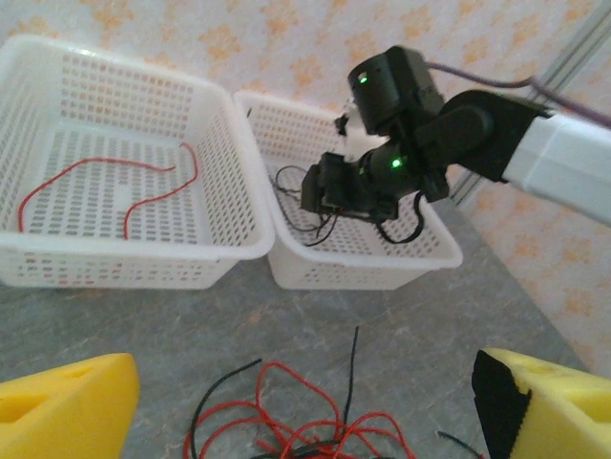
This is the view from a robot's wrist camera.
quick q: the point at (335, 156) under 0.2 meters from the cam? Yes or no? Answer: no
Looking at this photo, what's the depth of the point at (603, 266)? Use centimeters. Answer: about 65.3 centimeters
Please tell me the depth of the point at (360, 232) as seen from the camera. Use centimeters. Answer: about 60.8 centimeters
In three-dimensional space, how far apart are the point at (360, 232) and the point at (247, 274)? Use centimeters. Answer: about 22.5 centimeters
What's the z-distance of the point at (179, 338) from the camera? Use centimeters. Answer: about 36.5 centimeters
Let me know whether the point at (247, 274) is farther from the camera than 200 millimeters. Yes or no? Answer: yes
